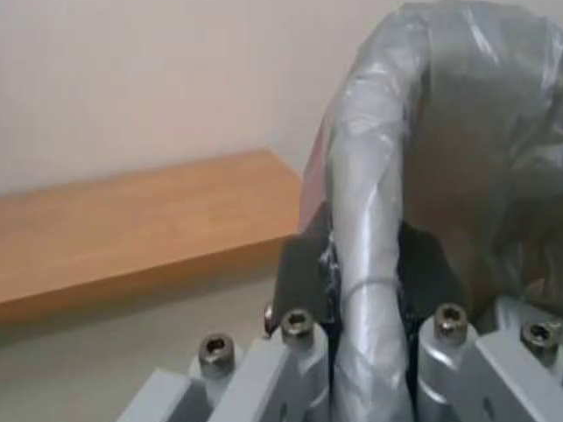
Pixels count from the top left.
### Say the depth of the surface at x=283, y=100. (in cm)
69.0 cm

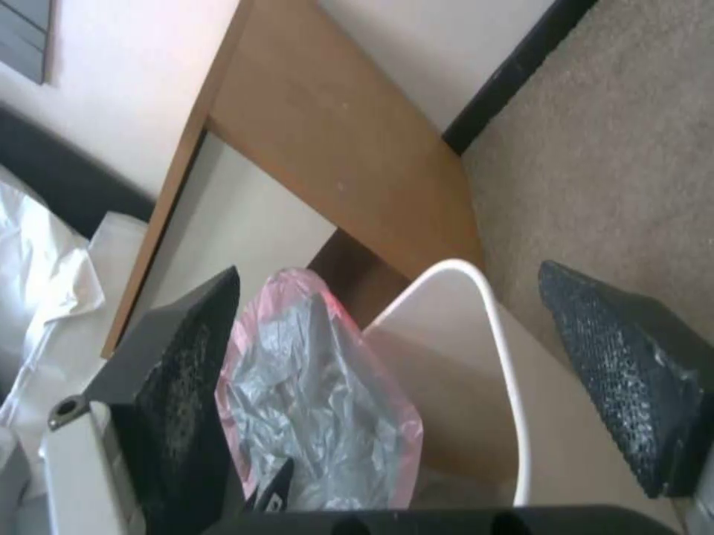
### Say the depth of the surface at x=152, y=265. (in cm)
43.1 cm

